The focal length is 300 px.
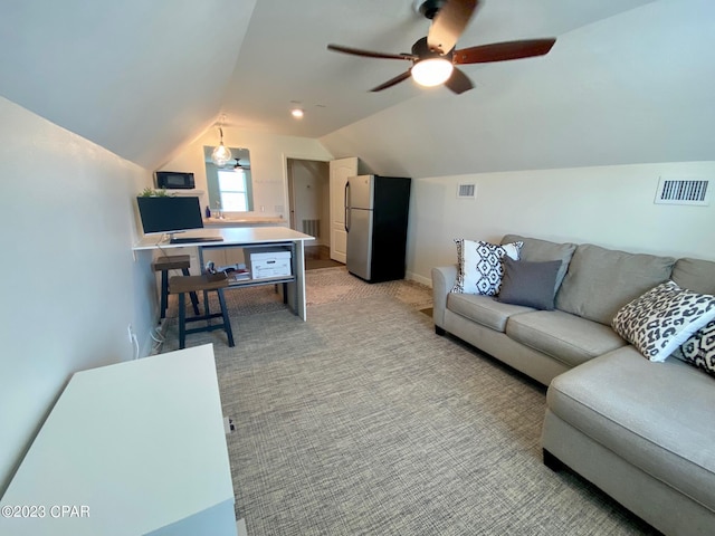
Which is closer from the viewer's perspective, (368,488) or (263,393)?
(368,488)

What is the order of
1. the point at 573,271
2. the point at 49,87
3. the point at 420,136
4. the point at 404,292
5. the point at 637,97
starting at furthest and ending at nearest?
the point at 404,292
the point at 420,136
the point at 573,271
the point at 637,97
the point at 49,87

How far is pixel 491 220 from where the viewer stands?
3.53 m

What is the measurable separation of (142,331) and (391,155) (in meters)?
3.71

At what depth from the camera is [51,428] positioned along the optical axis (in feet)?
2.70

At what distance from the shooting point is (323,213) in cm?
736

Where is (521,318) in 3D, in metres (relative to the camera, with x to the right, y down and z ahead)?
(1.21, 0.37, 2.18)

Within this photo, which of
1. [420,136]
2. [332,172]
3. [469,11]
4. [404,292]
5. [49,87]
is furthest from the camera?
[332,172]

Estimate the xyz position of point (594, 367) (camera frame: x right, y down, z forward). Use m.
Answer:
(1.23, 0.52, 1.53)

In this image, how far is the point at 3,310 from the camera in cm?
79

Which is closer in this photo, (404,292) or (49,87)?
(49,87)

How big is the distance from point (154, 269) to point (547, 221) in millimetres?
4066

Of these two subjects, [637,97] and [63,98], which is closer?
[63,98]

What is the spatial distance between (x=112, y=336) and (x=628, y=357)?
287cm

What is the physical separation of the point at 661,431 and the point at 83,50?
2.43 m

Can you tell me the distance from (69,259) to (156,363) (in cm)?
60

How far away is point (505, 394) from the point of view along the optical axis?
2098 mm

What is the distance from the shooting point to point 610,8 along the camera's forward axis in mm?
1589

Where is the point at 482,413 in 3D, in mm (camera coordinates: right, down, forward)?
(806, 944, 1914)

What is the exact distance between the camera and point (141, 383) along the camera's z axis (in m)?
1.02

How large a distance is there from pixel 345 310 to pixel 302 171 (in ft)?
15.0

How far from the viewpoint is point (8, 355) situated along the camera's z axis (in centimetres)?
79

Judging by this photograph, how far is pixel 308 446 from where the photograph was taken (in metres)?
1.66
